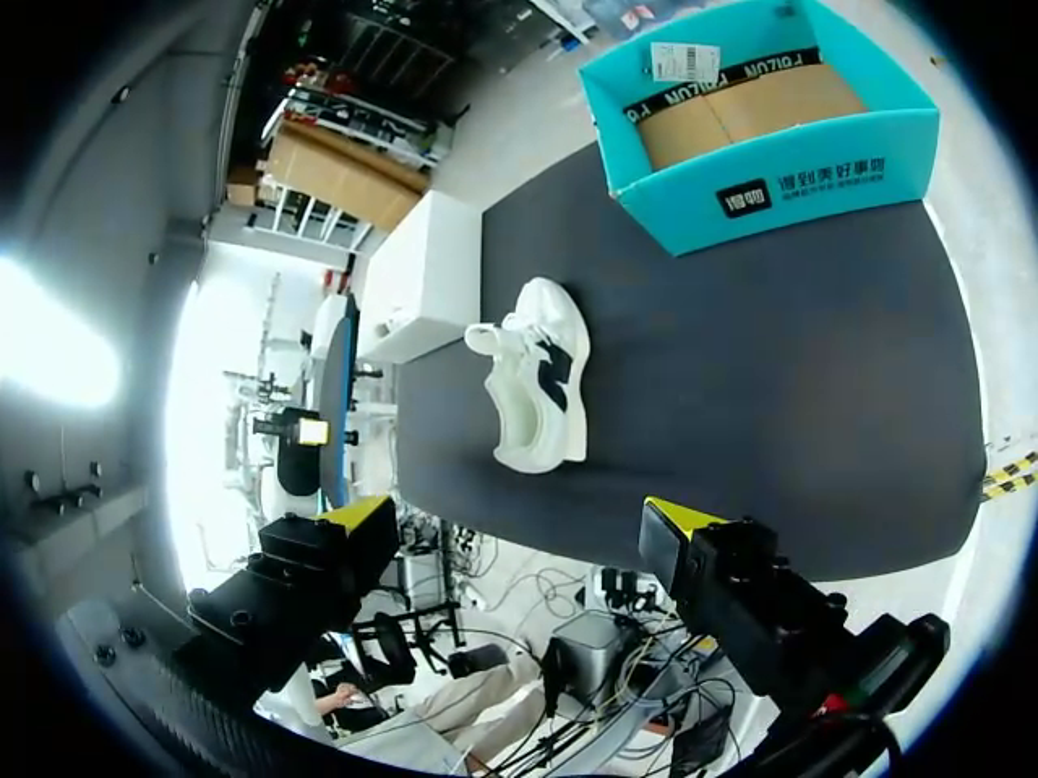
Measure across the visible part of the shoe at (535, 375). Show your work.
True size ~ 14.4 cm
Opposite edges: (486, 388), (585, 363)
Size in the image = sqrt((585 - 486)**2 + (388 - 363)**2) = 102 px
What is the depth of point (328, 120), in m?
2.116
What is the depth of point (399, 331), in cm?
66.8
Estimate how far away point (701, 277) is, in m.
0.372
